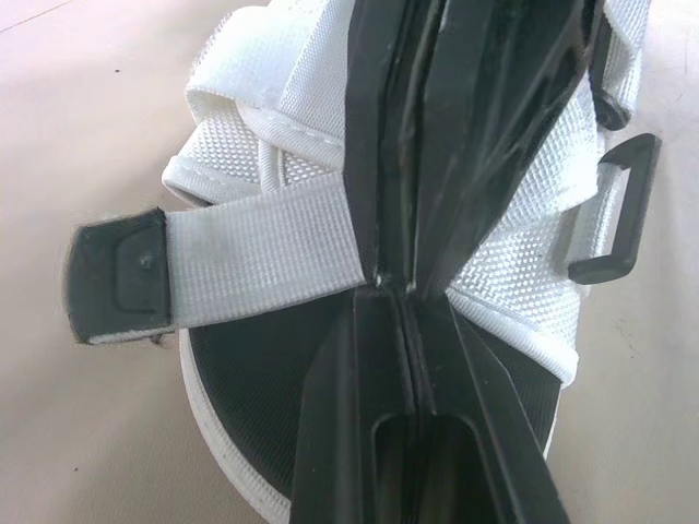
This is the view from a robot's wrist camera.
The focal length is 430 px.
Relative to the camera, is the surface at (489,321) nearer than the surface at (659,122)? Answer yes or no.
Answer: yes
Relative to the camera, is the surface at (304,306) nearer than the surface at (546,132)? Answer yes or no.
Answer: no
Relative to the camera, is the surface at (618,450) nearer than the surface at (273,299)? Answer yes or no.
Answer: no
